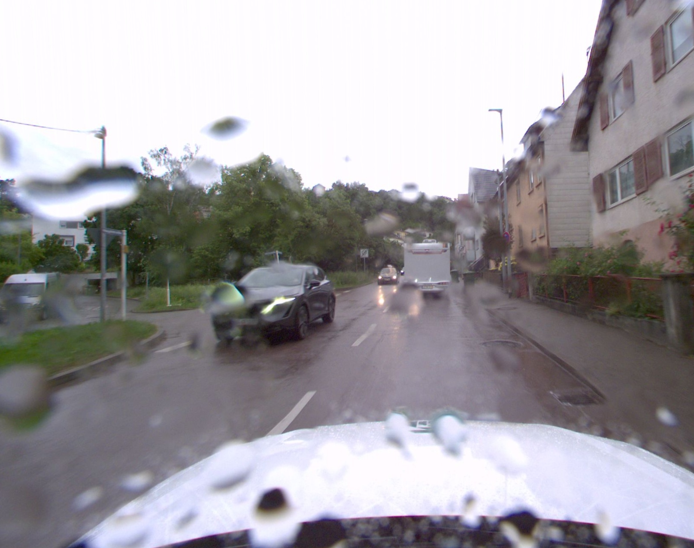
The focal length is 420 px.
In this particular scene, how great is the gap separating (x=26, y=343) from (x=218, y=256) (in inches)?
1273

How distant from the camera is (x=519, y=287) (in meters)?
16.5

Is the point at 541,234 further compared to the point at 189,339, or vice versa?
the point at 541,234

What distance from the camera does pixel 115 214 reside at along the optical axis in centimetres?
5357

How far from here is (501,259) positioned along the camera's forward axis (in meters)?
24.1

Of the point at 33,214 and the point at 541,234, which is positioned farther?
the point at 33,214

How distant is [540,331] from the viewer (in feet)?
26.4

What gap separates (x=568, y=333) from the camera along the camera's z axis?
7489 mm

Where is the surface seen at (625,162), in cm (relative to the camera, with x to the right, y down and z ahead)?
(860, -341, 1145)

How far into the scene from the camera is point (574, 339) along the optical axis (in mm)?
6927

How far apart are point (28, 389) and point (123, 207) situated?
53.3 metres

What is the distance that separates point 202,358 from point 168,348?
1834 millimetres

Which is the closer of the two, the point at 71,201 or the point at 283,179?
the point at 283,179

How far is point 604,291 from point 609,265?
63 cm

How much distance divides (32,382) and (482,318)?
9.21m

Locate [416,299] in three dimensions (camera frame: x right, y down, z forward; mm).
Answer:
(3332, 1184, 19152)

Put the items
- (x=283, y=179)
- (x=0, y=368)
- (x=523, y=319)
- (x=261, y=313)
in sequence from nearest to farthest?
(x=0, y=368) → (x=261, y=313) → (x=523, y=319) → (x=283, y=179)

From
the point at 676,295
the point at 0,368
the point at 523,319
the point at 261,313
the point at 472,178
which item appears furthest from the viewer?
the point at 472,178

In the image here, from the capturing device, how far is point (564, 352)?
6.04 m

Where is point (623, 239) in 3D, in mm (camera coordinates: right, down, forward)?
(8610, -1041, 11578)

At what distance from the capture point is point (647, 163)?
10038mm

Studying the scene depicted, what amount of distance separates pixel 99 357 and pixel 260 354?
2.69 metres

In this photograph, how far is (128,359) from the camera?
809cm
